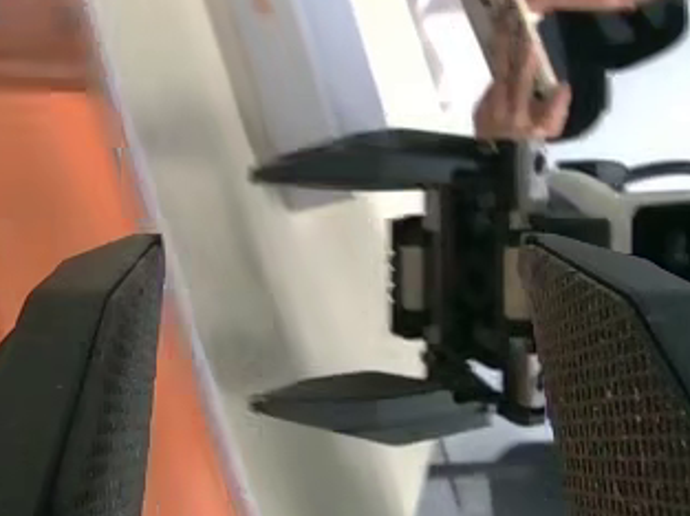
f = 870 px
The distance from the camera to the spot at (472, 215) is 26 cm.
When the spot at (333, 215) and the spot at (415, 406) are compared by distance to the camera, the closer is the spot at (415, 406).
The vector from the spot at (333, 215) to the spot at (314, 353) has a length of 9 cm.
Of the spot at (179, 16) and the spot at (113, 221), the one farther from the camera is the spot at (179, 16).
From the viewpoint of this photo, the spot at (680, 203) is 23 cm away.
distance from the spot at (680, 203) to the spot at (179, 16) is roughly 17 cm
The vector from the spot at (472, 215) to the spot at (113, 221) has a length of 12 cm.
